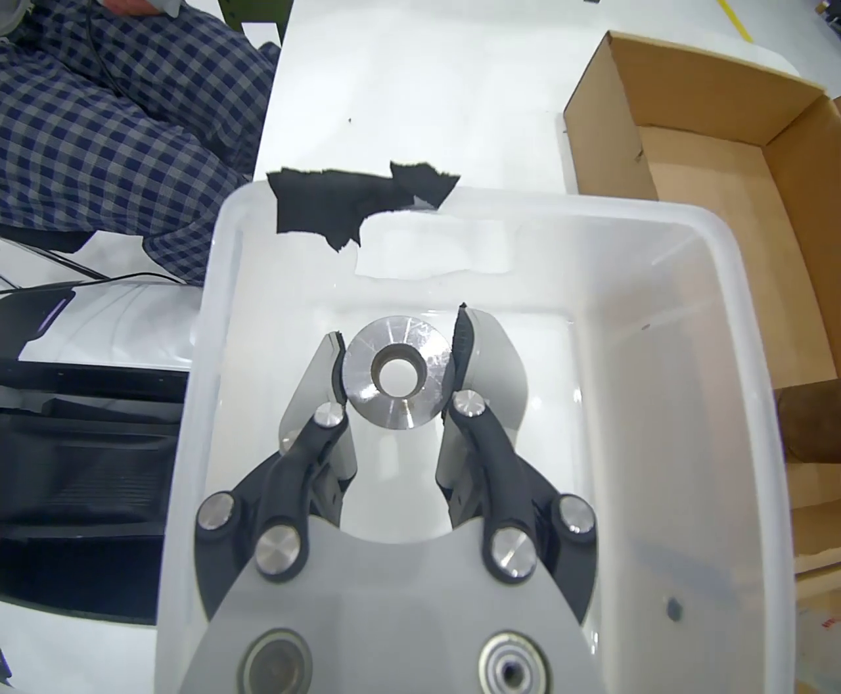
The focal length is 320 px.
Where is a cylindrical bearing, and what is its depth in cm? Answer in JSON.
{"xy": [392, 338], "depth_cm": 11.0}
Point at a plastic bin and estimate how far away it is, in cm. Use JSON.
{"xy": [623, 304], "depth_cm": 16.4}
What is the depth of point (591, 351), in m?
0.192
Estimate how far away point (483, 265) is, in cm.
15.6
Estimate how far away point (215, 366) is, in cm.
9.7
